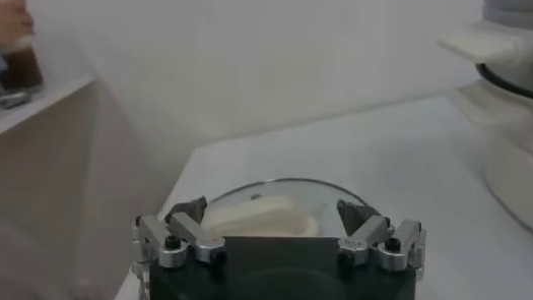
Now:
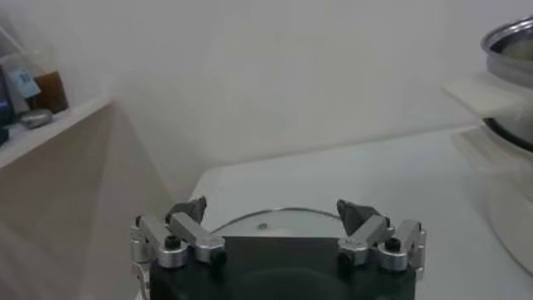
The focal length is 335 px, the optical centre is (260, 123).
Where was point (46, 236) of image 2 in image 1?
[35, 222]
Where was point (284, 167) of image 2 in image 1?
[275, 139]
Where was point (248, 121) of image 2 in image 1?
[237, 95]
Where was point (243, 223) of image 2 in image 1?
[236, 195]
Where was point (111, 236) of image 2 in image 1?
[102, 219]
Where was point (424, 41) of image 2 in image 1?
[415, 3]
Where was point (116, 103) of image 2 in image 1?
[99, 81]
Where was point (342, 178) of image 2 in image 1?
[335, 147]
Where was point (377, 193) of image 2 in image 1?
[370, 160]
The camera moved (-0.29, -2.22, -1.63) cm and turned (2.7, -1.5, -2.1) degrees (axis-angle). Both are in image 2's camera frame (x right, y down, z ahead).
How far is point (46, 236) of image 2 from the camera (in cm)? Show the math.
In image 1: (35, 222)
Lens distortion: small
Without the rotation = (35, 222) rotated by (-2.7, 1.5, 2.1) degrees = (41, 229)
Parallax in y = 229 - 236 = -7 px, too small to triangulate
Depth by eye ≈ 92.2 cm
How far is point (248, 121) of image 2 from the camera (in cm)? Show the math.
In image 1: (237, 95)
Lens distortion: small
Without the rotation = (237, 95) rotated by (-2.7, 1.5, 2.1) degrees = (247, 110)
Parallax in y = 110 - 121 = -11 px
Pixels from centre = 110 - 123 = -13 px
Depth = (focal length * move down - pixels from centre * move ahead) / parallax = (335 * (-2.22) - (-13) * (-1.63)) / (-11) = (-743.7 - 21.19) / (-11) = -764.89 / (-11) = 69.5 cm
